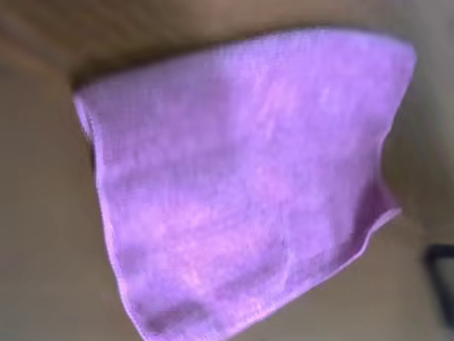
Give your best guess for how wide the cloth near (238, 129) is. 20.3 centimetres
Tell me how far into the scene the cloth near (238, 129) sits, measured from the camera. 29.7 centimetres
